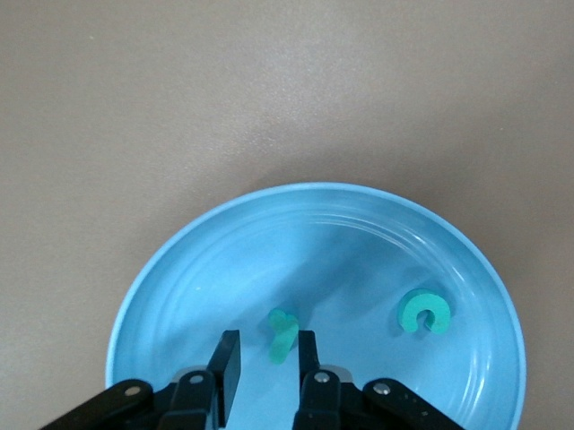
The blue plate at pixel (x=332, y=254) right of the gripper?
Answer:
Yes
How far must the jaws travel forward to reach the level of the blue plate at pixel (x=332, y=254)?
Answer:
Approximately 14 mm
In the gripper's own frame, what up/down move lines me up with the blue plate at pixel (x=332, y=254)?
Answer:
Up by 43 mm
